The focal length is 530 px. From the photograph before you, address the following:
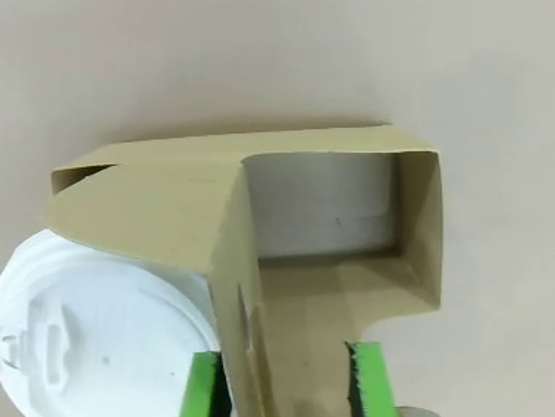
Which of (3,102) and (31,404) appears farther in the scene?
(3,102)

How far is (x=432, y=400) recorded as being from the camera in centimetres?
36.7

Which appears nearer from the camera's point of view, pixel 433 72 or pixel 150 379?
pixel 150 379

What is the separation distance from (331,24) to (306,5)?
19mm

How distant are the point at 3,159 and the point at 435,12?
0.292 metres

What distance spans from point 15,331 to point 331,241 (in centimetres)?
21.9

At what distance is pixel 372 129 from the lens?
0.301 meters

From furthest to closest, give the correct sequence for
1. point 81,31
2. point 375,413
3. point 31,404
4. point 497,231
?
point 497,231, point 81,31, point 31,404, point 375,413

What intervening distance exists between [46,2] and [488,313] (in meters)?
0.363

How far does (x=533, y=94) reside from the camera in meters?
0.320

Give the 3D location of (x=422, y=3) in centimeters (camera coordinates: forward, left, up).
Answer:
(30.6, -8.9, 12.8)

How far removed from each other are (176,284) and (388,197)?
0.664 feet

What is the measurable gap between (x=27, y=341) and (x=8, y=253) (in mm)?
210

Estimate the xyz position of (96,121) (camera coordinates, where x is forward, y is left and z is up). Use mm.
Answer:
(316, 113, 55)

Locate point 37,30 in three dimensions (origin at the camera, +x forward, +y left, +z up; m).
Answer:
(0.301, 0.151, 0.114)

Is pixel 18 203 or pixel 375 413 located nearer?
pixel 375 413

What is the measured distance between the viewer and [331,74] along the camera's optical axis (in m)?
0.315

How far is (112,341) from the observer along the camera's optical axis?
0.514ft

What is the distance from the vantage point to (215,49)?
30.9 centimetres

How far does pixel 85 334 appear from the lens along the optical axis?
15.5 centimetres

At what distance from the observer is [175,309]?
158 millimetres

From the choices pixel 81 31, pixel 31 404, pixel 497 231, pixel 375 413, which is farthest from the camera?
pixel 497 231

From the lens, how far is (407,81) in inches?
12.48
